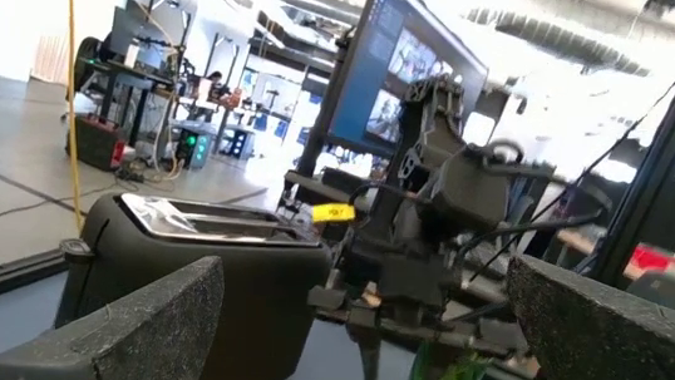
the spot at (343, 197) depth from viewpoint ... 40.7 inches
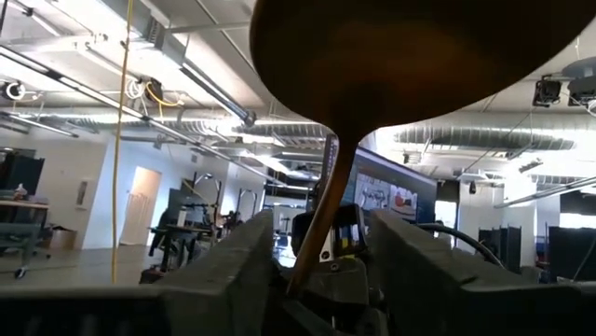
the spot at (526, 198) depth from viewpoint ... 193.7 inches
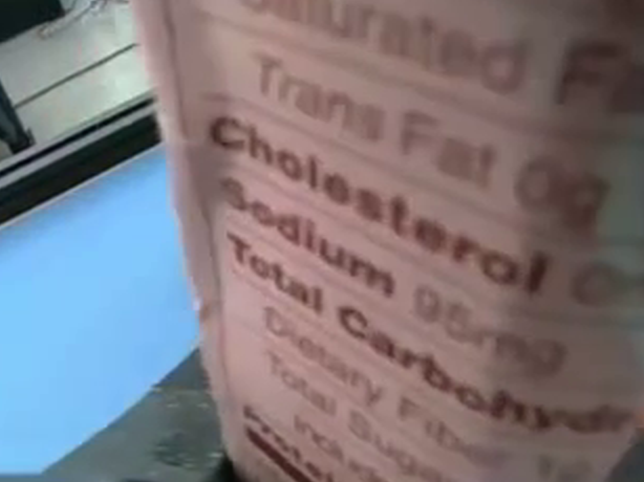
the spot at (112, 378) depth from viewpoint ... 9.6 inches
